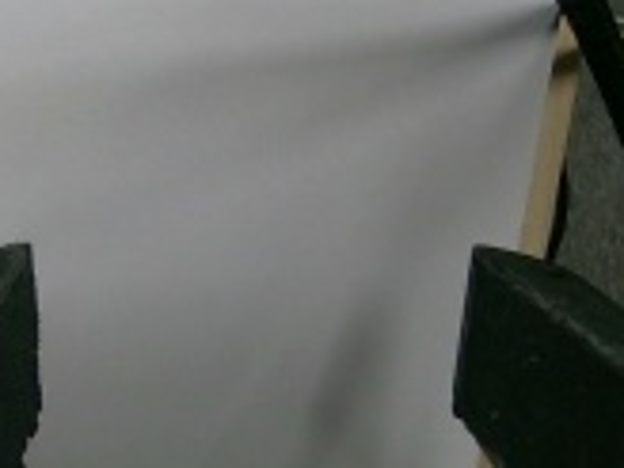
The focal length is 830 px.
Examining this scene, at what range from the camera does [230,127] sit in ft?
0.641

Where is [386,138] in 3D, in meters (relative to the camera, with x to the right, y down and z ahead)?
(0.016, -0.022, 0.196)

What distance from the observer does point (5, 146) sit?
18.6cm

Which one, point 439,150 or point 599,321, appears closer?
point 599,321

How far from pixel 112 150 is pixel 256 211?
0.126ft

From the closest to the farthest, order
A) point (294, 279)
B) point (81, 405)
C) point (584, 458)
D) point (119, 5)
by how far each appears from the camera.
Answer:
point (584, 458) < point (81, 405) < point (294, 279) < point (119, 5)

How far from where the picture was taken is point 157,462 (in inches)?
5.47

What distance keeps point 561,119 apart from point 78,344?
0.408 feet

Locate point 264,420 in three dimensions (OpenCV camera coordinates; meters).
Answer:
(-0.009, 0.033, 0.146)

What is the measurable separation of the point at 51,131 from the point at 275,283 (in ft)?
0.228

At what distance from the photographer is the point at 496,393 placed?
3.92 inches

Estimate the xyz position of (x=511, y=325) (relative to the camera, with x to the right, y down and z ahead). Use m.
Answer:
(0.022, 0.010, 0.097)

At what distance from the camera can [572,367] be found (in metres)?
0.086

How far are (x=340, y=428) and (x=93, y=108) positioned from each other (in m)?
0.100

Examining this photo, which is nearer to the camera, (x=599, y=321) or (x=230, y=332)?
(x=599, y=321)

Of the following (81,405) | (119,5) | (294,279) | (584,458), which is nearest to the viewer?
(584,458)

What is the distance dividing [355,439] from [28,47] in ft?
0.443

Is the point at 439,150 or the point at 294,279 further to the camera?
the point at 439,150

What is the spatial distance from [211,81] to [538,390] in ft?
0.447

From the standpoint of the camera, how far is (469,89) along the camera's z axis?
0.210 m

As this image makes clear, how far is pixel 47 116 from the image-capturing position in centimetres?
19.4

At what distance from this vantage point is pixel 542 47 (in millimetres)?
223

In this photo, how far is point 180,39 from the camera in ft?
0.709
